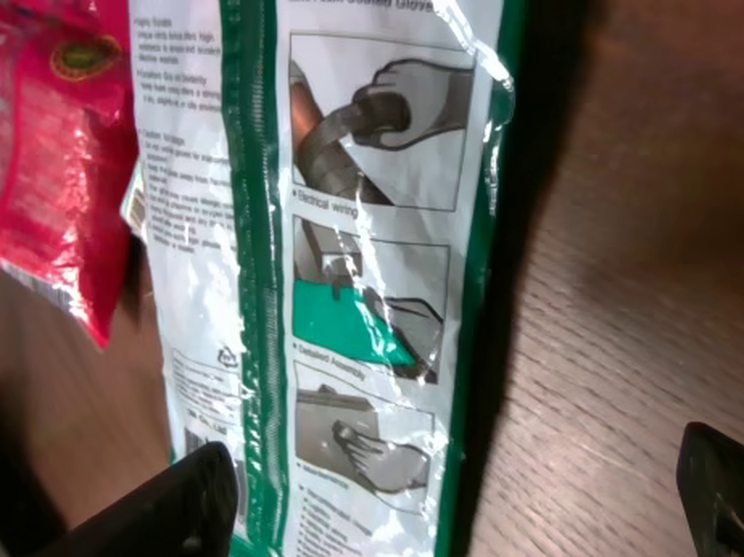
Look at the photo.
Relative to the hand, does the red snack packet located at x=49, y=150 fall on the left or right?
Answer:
left
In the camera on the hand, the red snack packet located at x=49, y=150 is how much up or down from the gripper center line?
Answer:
up: 3.1 centimetres
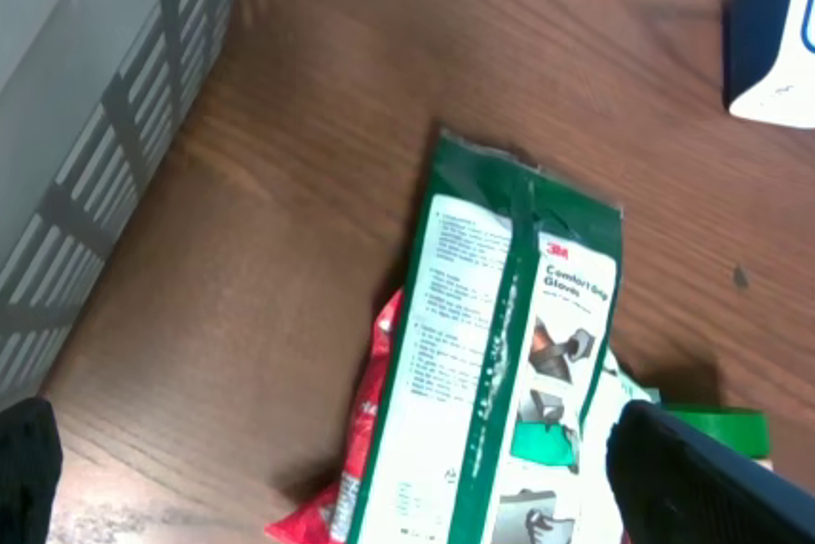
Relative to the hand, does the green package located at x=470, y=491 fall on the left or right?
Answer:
right
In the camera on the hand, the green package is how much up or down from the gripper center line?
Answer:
down: 20.6 centimetres
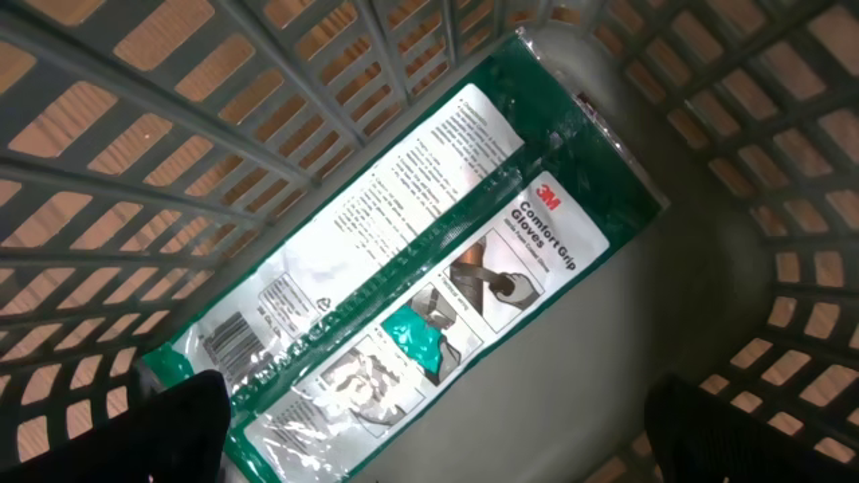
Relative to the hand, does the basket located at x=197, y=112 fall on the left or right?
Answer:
left
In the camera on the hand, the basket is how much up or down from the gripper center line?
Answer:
up: 4.8 centimetres
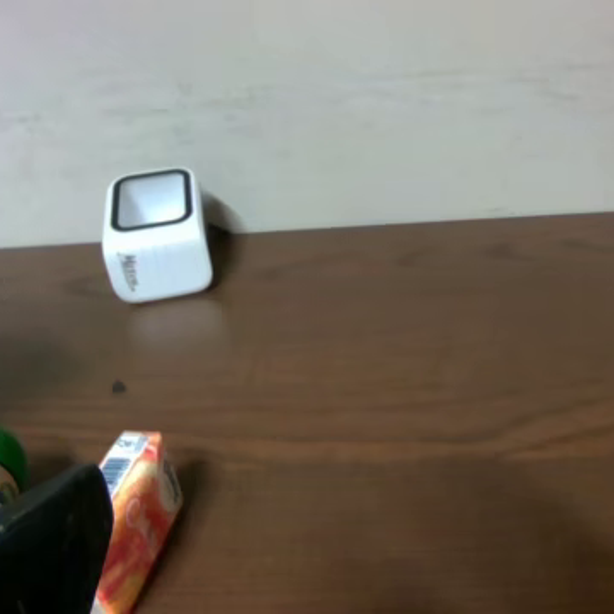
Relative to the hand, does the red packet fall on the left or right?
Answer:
left
